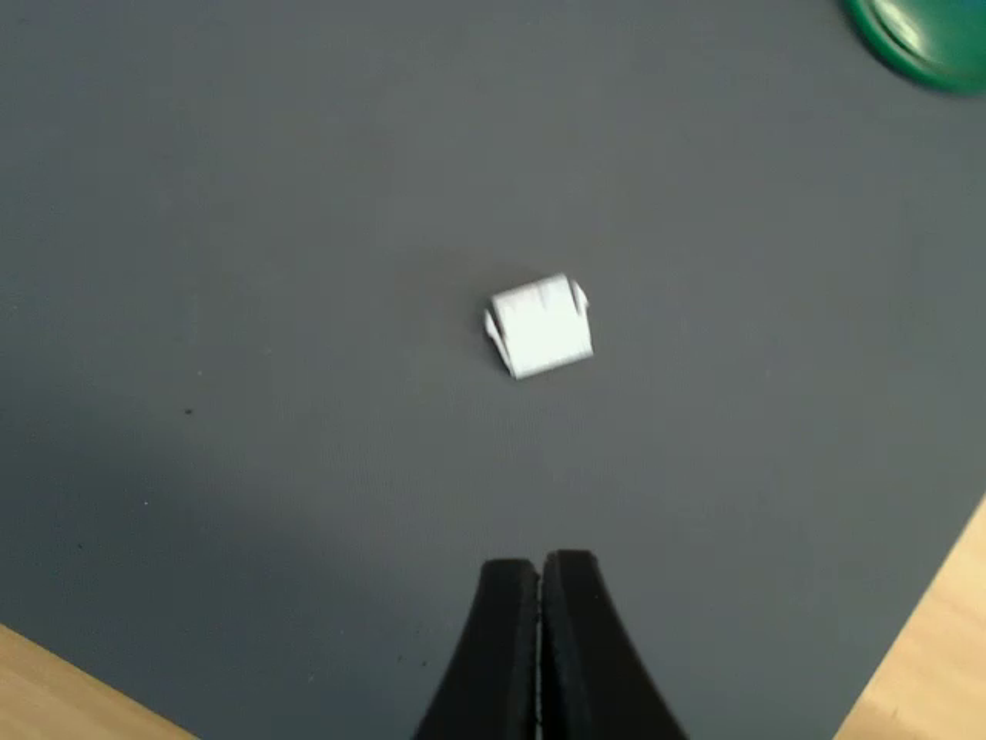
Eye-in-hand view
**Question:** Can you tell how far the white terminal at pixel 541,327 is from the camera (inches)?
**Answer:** approx. 10.9 inches

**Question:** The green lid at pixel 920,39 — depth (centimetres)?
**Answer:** approx. 29.9 centimetres

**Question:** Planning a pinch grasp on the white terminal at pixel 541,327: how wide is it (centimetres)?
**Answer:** approx. 2.9 centimetres

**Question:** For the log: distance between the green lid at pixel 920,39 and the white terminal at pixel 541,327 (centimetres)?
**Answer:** approx. 15.4 centimetres

